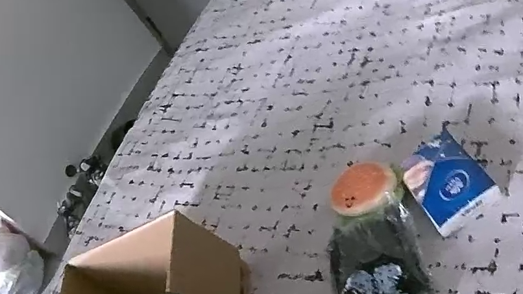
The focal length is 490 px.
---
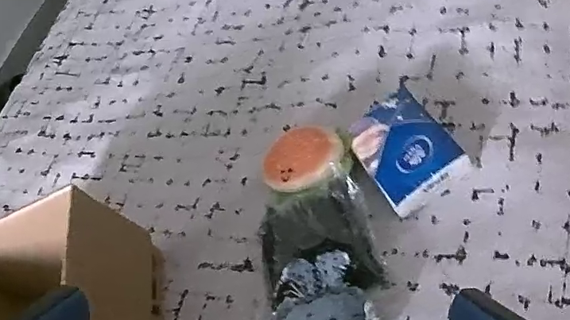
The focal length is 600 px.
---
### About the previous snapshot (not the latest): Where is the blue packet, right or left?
right

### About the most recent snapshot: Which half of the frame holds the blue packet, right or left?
right

